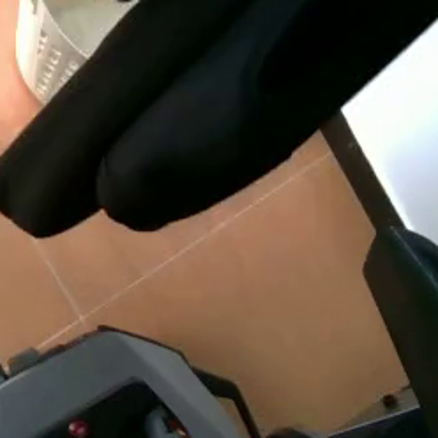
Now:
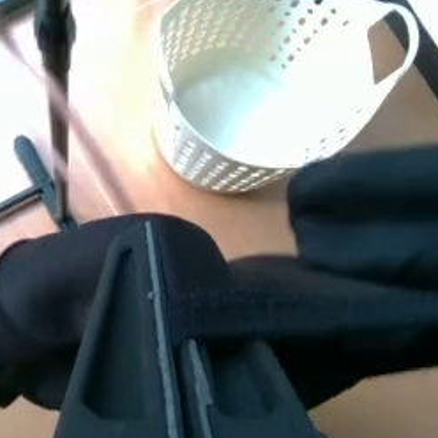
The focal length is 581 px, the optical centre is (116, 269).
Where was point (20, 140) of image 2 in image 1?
out of view
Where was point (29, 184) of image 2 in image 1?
out of view
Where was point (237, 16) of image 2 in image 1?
out of view
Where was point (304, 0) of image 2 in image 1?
out of view
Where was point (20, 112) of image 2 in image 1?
out of view
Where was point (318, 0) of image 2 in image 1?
out of view
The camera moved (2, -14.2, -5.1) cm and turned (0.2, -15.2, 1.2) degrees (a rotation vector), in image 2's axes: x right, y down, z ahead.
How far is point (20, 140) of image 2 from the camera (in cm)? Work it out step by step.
In image 1: out of view, so can't triangulate
Depth ≈ 127.6 cm
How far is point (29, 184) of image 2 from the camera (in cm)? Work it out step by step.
In image 1: out of view, so can't triangulate
Depth ≈ 128.2 cm
